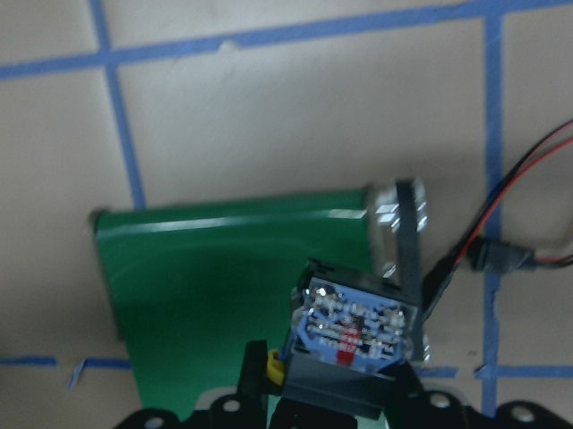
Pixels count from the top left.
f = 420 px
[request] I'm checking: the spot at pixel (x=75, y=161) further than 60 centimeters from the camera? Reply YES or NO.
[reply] NO
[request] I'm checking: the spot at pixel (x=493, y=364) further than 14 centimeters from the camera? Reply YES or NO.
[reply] YES
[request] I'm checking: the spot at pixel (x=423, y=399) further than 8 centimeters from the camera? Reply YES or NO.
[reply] YES
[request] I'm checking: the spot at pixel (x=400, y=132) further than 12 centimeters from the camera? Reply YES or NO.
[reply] YES
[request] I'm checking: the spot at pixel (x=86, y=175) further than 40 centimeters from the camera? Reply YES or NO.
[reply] NO
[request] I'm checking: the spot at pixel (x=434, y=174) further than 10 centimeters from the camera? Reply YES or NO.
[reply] YES
